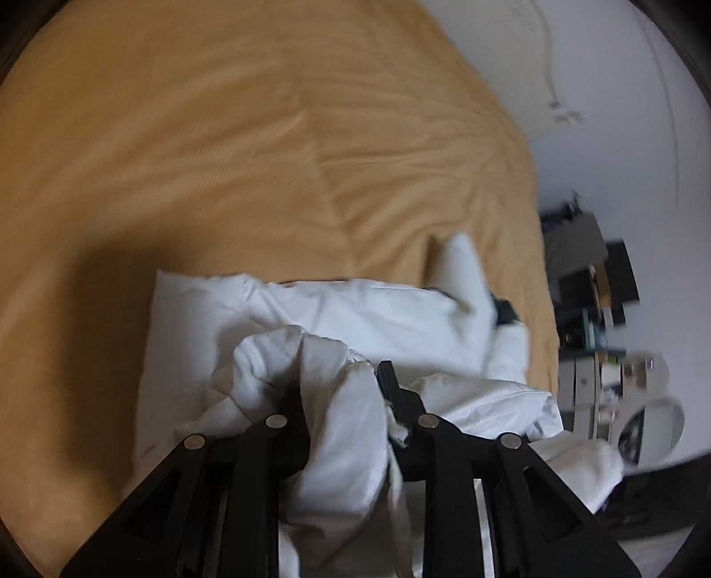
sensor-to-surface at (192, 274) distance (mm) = 137
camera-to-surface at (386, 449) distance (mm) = 68
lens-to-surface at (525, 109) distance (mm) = 1041
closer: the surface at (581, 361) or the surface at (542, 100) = surface at (542, 100)
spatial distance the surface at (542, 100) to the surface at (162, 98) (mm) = 1773
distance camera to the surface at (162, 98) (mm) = 130
